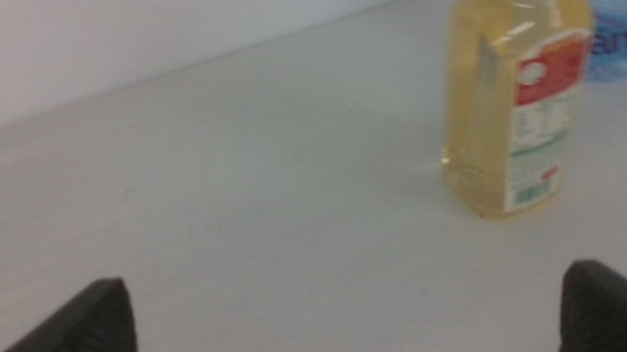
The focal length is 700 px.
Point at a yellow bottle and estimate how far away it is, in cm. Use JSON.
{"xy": [522, 17], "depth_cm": 32.2}
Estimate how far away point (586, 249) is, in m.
0.40
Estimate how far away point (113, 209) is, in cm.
46.4
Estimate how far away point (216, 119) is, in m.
0.53
